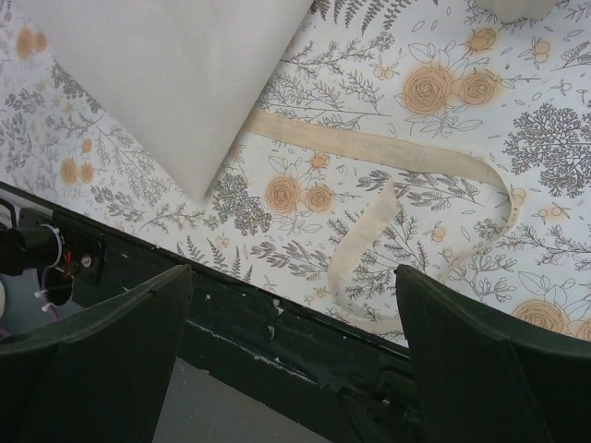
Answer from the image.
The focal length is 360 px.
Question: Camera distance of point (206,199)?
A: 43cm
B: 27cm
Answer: A

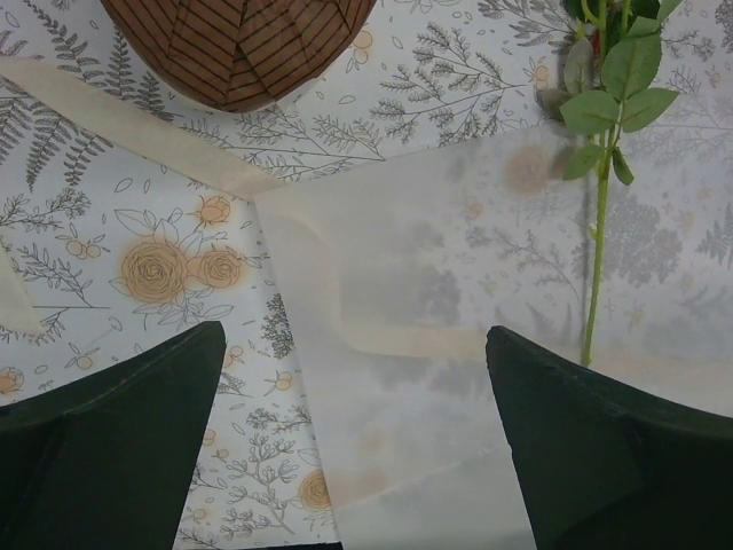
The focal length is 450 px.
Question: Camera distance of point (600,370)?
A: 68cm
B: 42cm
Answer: B

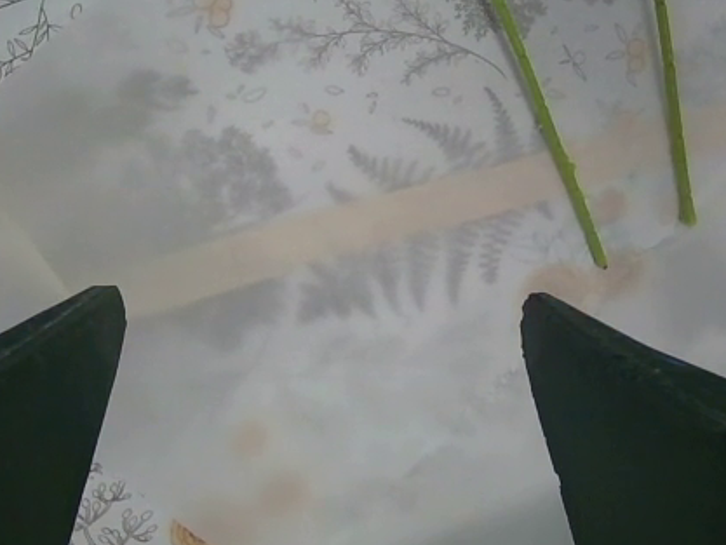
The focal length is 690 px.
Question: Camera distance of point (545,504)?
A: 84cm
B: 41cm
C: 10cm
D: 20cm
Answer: B

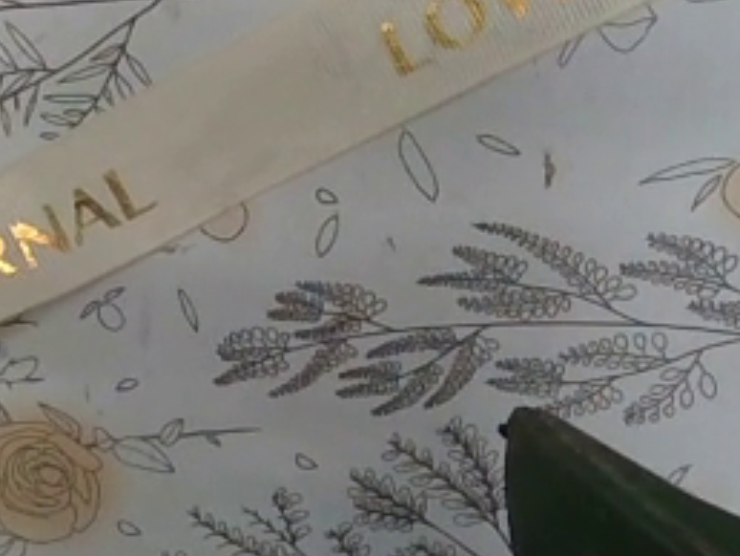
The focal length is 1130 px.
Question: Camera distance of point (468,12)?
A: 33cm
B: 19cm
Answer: B

